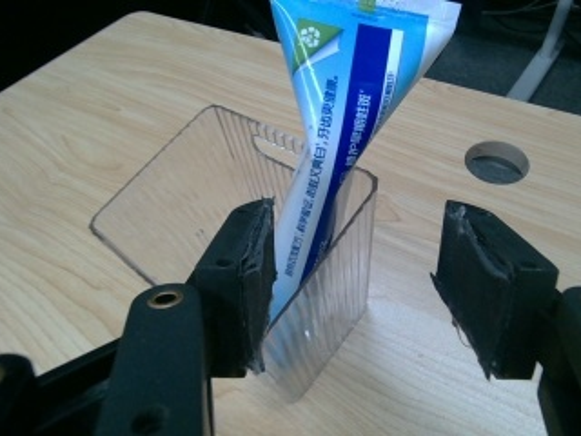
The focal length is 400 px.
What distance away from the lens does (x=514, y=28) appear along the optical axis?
1505 millimetres

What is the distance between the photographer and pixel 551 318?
0.221ft

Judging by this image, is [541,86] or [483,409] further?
[541,86]

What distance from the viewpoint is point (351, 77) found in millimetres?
119

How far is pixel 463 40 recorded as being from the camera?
1.508 meters

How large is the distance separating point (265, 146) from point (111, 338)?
17.4 cm

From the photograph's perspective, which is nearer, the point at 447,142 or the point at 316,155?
the point at 316,155

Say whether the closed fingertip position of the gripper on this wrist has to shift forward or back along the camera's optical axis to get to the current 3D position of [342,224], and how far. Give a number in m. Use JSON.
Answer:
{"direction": "forward", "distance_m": 0.050}

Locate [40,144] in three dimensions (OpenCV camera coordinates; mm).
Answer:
(-254, -76, 427)

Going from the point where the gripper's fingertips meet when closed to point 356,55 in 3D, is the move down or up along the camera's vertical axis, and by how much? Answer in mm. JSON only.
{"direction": "up", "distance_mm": 56}

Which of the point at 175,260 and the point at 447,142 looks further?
the point at 447,142

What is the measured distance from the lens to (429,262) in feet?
0.866

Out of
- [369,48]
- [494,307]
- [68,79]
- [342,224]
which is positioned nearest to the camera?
[494,307]

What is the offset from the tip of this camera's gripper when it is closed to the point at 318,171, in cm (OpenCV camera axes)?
(-1.0, -2.1, 1.5)

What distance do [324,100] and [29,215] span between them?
0.342 m

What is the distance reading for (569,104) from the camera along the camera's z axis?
1.205 metres

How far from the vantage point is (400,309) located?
9.77 inches

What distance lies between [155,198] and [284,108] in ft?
0.716

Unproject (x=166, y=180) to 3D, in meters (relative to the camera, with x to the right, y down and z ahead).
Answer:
(-0.065, -0.020, 0.215)

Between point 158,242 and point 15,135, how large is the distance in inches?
12.82

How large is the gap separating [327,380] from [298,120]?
0.792 feet

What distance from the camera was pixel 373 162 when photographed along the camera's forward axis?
0.329m

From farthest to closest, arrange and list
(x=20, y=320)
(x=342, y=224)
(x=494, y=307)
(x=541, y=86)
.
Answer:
(x=541, y=86), (x=20, y=320), (x=342, y=224), (x=494, y=307)

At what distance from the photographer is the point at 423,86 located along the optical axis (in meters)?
0.379

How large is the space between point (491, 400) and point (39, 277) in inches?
12.91

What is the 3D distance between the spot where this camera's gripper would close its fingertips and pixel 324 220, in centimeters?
2.9

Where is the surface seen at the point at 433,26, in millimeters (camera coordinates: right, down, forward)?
(44, -59, 117)
